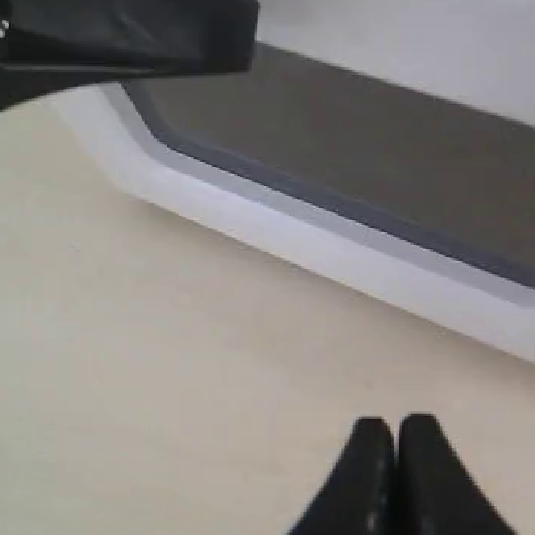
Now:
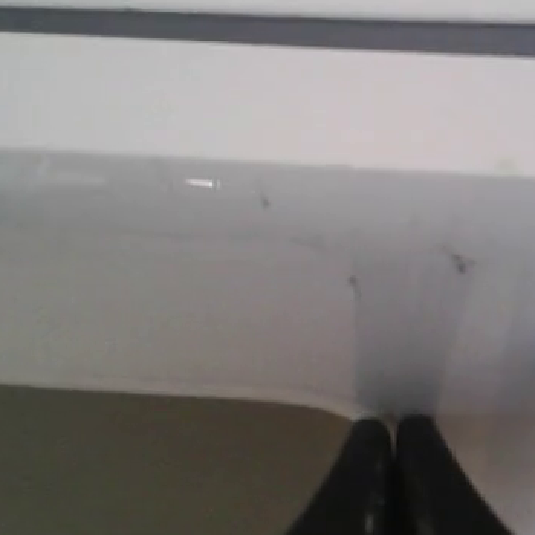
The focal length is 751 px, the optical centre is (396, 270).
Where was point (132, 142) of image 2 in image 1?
out of view
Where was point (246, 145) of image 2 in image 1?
out of view
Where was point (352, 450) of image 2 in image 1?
on the gripper
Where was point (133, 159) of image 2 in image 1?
out of view
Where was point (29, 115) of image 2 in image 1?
out of view
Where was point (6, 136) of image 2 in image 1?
out of view
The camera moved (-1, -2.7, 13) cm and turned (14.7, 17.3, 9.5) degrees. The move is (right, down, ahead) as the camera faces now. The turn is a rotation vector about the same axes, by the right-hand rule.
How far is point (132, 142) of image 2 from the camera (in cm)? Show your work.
Same point in image 1: out of view, so can't triangulate
Depth ≈ 9.5 cm
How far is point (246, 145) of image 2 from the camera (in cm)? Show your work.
Same point in image 1: out of view, so can't triangulate
Depth ≈ 9.4 cm
